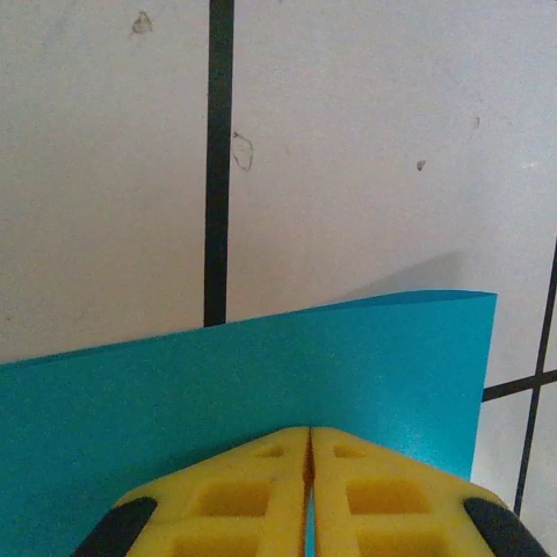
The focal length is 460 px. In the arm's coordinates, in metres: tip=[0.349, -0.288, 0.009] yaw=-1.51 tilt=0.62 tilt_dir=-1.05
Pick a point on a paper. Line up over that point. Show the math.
Paper: at (58, 434)
Where the gripper would land: (306, 448)
Gap right in the picture ≈ -0.044 m
Gap up in the picture ≈ 0.018 m
Picture right, in the arm's axes = (cos(yaw), sin(yaw)) = (cos(-1.51), sin(-1.51)) = (0.061, -0.998)
Picture up, in the arm's axes = (-sin(yaw), cos(yaw)) = (0.998, 0.061)
Move = gap right * picture right + gap up * picture up = -0.044 * (0.061, -0.998) + 0.018 * (0.998, 0.061) = (0.015, 0.045) m
Target = tip + move = (0.349, -0.288) + (0.015, 0.045) = (0.364, -0.243) m
Length of the move = sqrt(0.015^2 + 0.045^2) = 0.047 m
Lined up before moving (within 0.02 m)? 0.047 >= 0.02, so no
